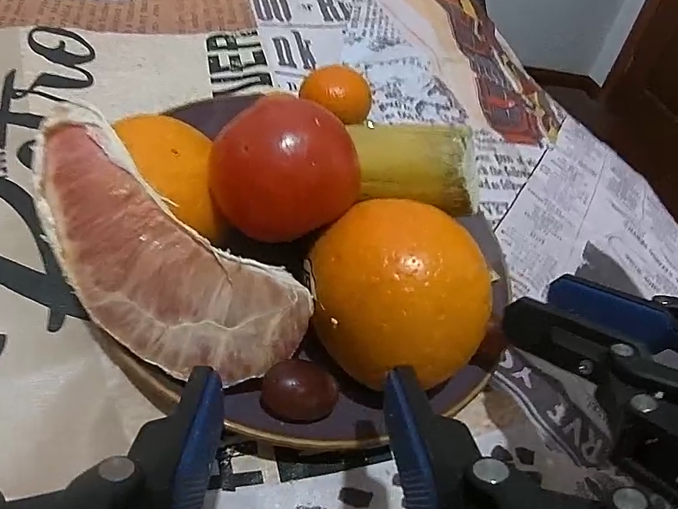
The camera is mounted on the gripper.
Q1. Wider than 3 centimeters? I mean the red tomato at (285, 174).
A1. yes

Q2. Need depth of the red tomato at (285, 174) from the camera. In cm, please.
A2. ~14.2 centimeters

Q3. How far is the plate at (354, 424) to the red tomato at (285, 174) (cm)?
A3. ~8.4 centimeters

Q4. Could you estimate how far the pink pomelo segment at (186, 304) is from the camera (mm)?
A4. ~137 millimeters

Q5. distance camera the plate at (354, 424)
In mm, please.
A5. ~152 millimeters

